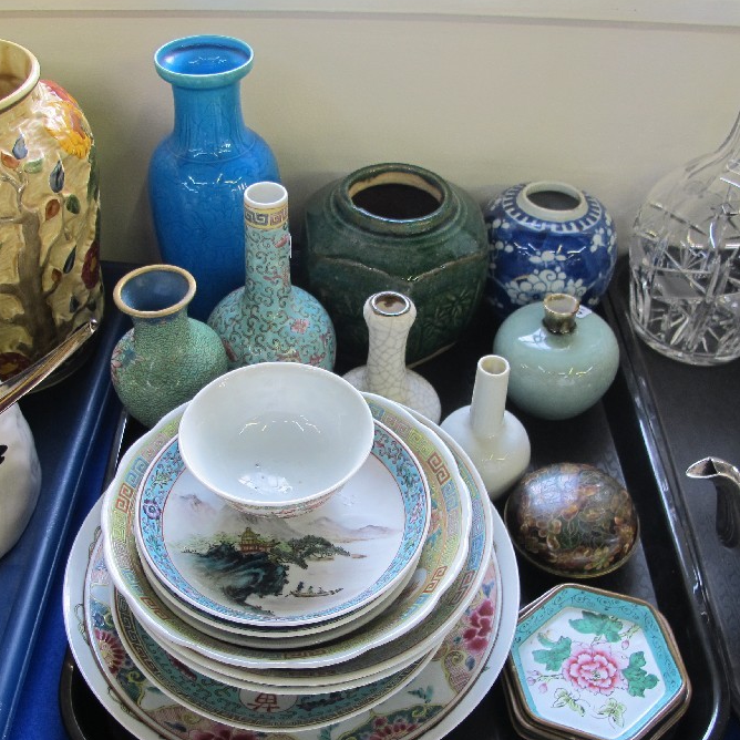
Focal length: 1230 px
**Could you estimate how far the turquoise glazed vase at [205, 165] is from the camera, in cm? Number only.**
96.0

**Estimate the distance that separates the black plastic tray at [492, 717] and the turquoise glazed vase at [205, 165]. Measure in cm. Number only.**
47.0

**how far between pixel [689, 339] and pixel [463, 58]
Measure in cm. Number only.**
30.8

**Could you figure out which of pixel [463, 58] and the black plastic tray at [492, 717] is farther away?**
pixel [463, 58]

**Distance from camera to pixel [279, 40]: does it exceed 170 centimeters?**
No.

**Please determine how far apart pixel [258, 276] and pixel [279, 40] are. Measure in cm. Number only.**
23.1

